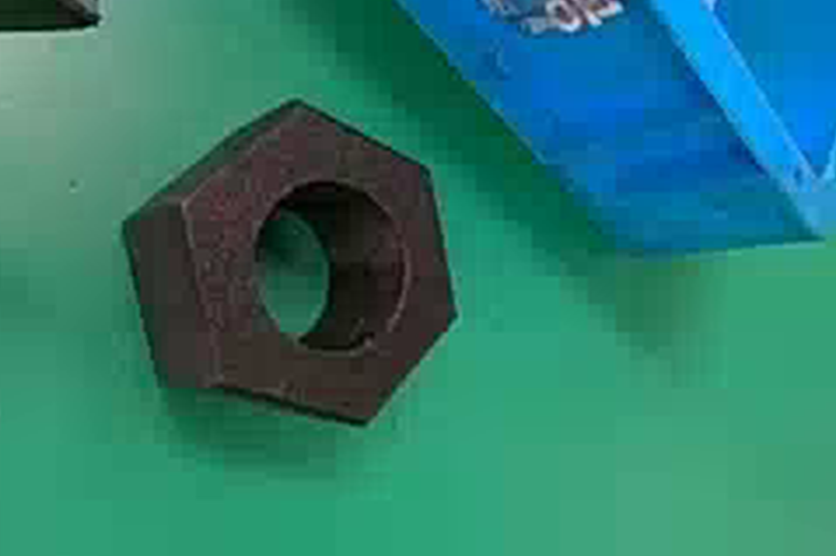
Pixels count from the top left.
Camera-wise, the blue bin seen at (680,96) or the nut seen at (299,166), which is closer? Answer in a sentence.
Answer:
Depth-wise, of the blue bin seen at (680,96) and the nut seen at (299,166), the nearer is the nut.
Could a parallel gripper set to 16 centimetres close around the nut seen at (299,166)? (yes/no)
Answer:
yes
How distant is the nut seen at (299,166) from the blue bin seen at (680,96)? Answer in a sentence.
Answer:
Going straight from the blue bin seen at (680,96) to the nut seen at (299,166) covers 0.147 metres.
